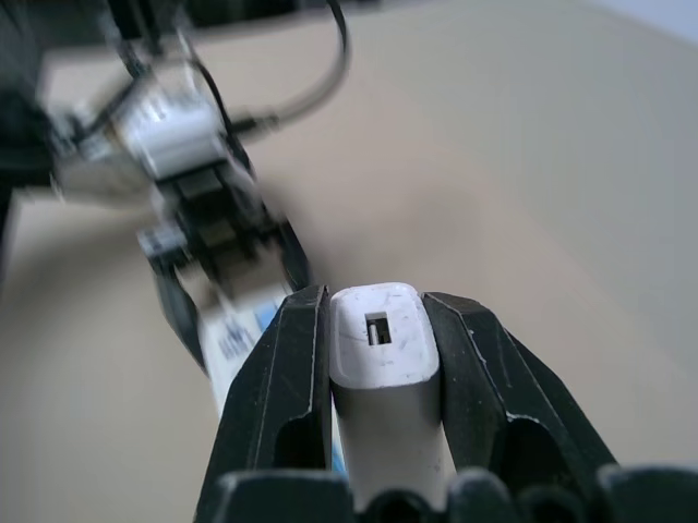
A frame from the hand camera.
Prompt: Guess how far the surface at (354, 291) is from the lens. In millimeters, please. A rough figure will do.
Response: 99 mm.

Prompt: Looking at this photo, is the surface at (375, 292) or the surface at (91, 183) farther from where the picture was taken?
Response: The surface at (91, 183).

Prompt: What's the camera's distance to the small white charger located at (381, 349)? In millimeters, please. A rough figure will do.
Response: 84 mm.

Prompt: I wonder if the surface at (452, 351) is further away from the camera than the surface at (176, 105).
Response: No.

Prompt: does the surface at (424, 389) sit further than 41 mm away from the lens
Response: Yes.

